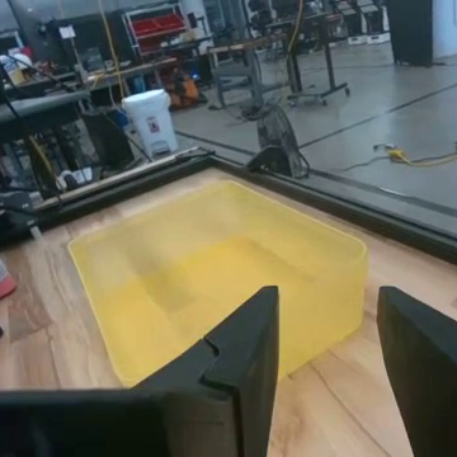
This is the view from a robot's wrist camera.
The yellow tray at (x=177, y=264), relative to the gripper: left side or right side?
Left

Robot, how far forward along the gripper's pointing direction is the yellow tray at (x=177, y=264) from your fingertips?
328 millimeters

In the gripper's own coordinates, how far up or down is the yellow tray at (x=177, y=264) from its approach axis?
Down by 145 millimeters

